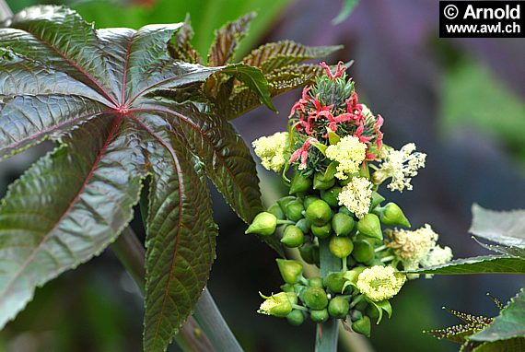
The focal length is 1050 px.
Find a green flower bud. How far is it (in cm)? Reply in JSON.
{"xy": [276, 305], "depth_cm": 35.2}
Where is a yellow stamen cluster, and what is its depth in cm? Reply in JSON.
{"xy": [400, 167], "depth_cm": 36.4}
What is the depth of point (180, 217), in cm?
33.9
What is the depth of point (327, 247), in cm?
36.1
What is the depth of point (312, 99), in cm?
35.5
